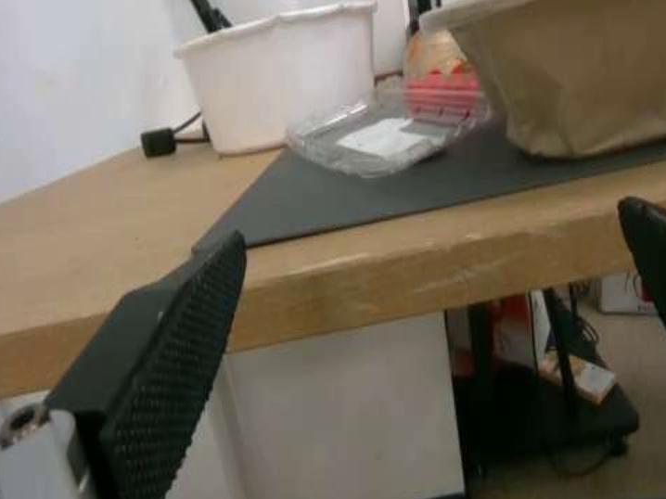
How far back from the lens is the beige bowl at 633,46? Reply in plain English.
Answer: The z-distance from the camera to the beige bowl at 633,46 is 7.6 inches.
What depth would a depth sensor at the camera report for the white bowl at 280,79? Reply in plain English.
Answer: The range from the camera to the white bowl at 280,79 is 17.2 inches.
